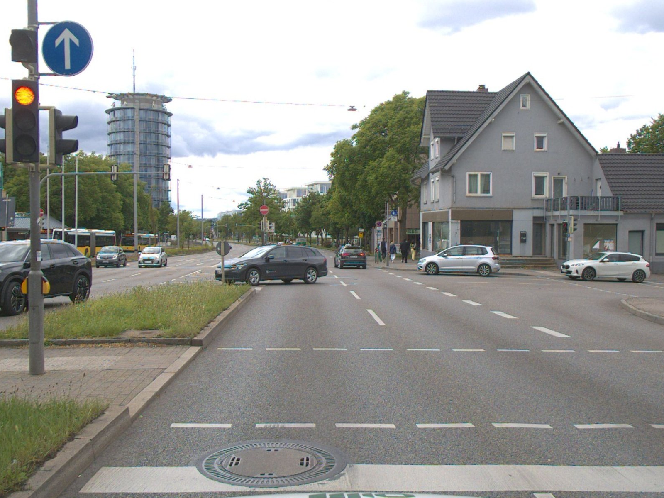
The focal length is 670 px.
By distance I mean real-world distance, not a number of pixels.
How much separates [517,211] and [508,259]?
3329 mm

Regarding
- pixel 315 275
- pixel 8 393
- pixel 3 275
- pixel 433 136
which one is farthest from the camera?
pixel 433 136

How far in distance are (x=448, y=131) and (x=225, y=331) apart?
3757 cm

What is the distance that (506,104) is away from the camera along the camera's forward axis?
1725 inches

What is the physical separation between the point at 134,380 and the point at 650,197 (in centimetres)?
4026

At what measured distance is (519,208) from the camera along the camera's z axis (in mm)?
44052

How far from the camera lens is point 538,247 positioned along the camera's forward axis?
147 feet

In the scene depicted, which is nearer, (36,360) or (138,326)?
(36,360)

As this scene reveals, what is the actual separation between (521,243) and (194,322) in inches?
1439

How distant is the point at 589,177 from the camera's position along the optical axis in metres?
44.3

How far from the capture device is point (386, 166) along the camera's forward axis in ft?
190

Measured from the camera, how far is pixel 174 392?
6.98 m

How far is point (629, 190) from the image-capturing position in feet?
136

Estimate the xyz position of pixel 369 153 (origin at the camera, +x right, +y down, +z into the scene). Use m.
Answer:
(3.44, -8.21, 60.69)

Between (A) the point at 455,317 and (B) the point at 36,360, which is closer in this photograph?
(B) the point at 36,360

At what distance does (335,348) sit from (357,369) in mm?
1635

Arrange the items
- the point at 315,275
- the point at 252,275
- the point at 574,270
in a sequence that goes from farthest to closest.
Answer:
1. the point at 574,270
2. the point at 315,275
3. the point at 252,275

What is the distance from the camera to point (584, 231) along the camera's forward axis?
44317 millimetres

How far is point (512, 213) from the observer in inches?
1731

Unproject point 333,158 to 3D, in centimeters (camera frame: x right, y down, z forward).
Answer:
(10, -827, 6395)

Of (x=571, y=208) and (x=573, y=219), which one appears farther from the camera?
(x=571, y=208)

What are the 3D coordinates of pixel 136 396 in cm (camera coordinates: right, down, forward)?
(-190, 136, 650)

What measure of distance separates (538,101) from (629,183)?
7.65 m
